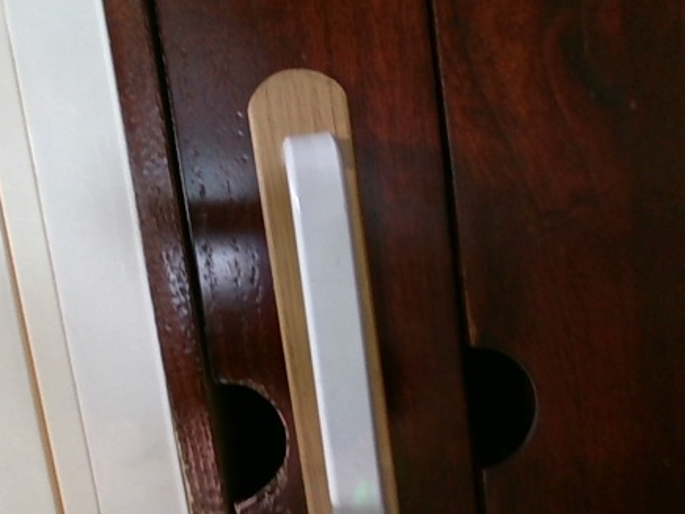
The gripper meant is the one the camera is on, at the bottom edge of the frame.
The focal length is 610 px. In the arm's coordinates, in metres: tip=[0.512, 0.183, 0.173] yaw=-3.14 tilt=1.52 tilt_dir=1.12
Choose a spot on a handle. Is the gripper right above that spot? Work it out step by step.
Handle: pixel (337, 400)
Where the gripper would land: (345, 495)
Gap right in the picture ≈ -0.025 m
Gap up in the picture ≈ 0.011 m
Picture right, in the arm's axes = (cos(yaw), sin(yaw)) = (cos(-3.14), sin(-3.14)) = (-1.000, -0.002)
Picture up, in the arm's axes = (-sin(yaw), cos(yaw)) = (0.002, -1.000)
Move = gap right · picture right + gap up · picture up = -0.025 · (-1.000, -0.002) + 0.011 · (0.002, -1.000) = (0.025, -0.011) m
New position = tip + move = (0.512, 0.183) + (0.025, -0.011) = (0.537, 0.172) m
Length of the move = √(0.025² + (-0.011)²) = 0.027 m
Lined up (within 0.02 m)? 0.027 ≥ 0.02, so no
